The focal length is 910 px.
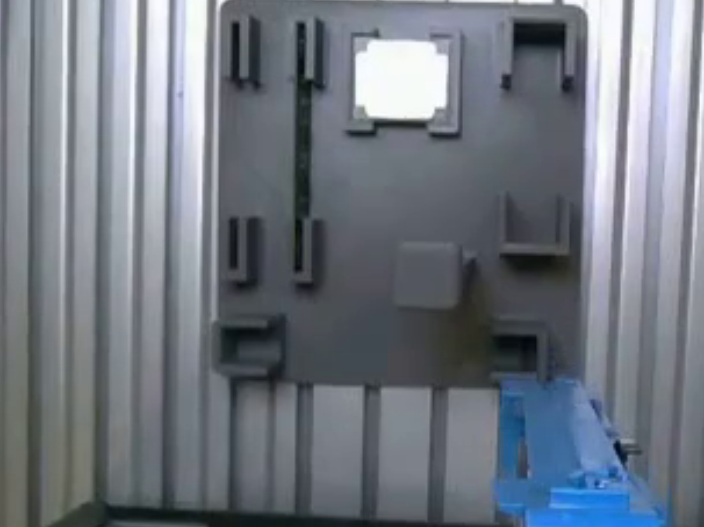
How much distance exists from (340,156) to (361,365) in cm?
12.0

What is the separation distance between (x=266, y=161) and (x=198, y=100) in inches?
2.13

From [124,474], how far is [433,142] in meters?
0.266

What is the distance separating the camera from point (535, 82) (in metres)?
0.506

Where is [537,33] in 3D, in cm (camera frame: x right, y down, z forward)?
(10.4, -12.8, 50.4)

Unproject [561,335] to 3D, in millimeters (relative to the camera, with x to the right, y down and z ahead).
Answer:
(120, 41, 511)

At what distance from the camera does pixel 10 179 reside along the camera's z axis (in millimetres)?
565

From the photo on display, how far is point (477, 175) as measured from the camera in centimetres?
51.3

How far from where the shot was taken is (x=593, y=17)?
0.510 m

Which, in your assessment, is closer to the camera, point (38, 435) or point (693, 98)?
point (693, 98)

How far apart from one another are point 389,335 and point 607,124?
0.174 metres

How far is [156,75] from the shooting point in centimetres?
55.0

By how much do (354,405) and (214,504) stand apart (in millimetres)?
102

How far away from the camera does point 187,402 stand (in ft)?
1.807

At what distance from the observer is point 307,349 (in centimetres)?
53.3

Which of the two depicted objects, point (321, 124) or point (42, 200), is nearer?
point (321, 124)

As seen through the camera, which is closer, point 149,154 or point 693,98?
point 693,98

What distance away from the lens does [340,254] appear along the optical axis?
52.7cm

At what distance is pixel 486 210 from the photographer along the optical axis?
1.683 feet

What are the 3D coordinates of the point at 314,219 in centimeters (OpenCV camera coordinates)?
(-1.9, -2.4, 51.5)

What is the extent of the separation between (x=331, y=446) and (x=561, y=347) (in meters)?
0.146
